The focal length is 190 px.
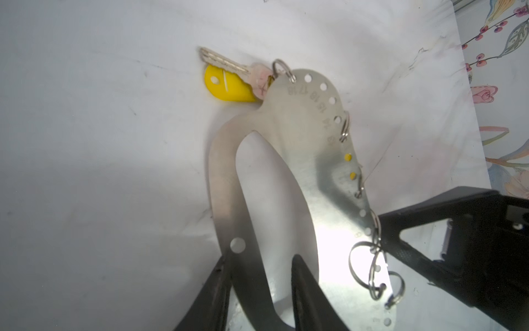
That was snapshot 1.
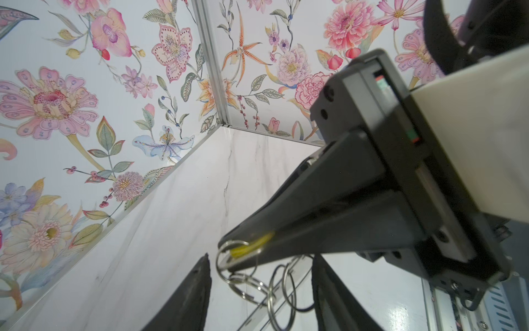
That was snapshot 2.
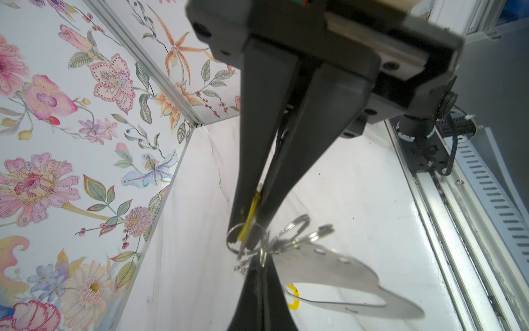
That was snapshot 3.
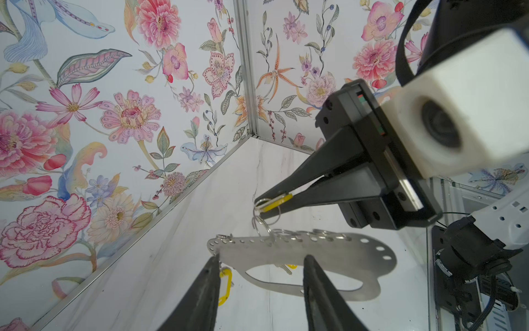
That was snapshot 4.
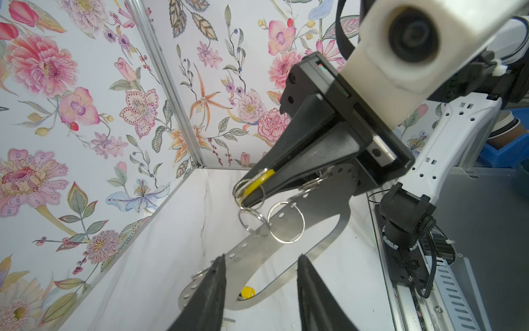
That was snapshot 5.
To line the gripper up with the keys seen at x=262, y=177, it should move 0.1 inches to the right and 1.3 inches up.
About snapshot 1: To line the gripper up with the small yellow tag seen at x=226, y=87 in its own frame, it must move 2.9 inches up.
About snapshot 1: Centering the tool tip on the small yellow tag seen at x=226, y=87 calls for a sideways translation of 0.8 inches to the left.
